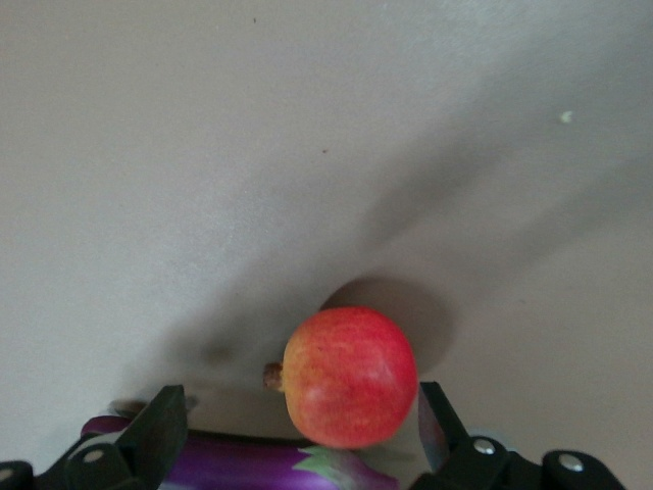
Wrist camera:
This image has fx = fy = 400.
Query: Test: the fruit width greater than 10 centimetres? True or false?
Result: False.
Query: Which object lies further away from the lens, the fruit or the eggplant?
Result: The eggplant.
